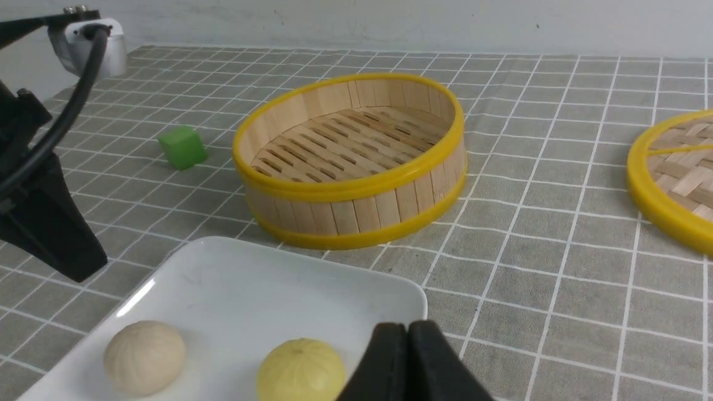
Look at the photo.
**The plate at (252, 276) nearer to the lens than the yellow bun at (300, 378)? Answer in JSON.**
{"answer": false}

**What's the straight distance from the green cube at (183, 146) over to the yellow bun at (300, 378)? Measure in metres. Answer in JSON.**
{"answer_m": 0.385}

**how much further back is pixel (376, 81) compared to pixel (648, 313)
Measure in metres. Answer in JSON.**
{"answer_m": 0.253}

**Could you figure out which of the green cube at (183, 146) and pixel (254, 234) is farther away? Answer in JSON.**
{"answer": "green cube at (183, 146)"}

